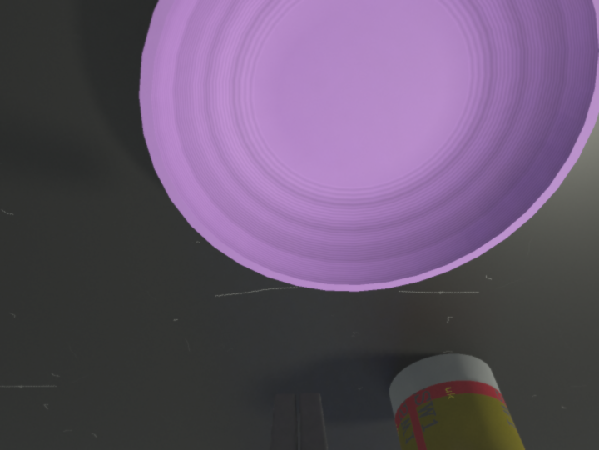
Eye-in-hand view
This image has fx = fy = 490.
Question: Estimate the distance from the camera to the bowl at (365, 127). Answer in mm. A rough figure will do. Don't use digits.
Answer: One hundred fifty-six millimetres.

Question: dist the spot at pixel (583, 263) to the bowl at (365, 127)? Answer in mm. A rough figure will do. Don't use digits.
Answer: One hundred eighteen millimetres.

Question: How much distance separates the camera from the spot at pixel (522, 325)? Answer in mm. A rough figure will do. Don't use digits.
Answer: Two hundred twenty-six millimetres.

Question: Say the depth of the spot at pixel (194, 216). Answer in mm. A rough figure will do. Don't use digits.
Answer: One hundred forty-seven millimetres.

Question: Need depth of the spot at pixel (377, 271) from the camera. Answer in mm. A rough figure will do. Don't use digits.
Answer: One hundred sixty-nine millimetres.

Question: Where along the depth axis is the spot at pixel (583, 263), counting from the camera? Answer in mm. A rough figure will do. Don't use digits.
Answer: Two hundred three millimetres.

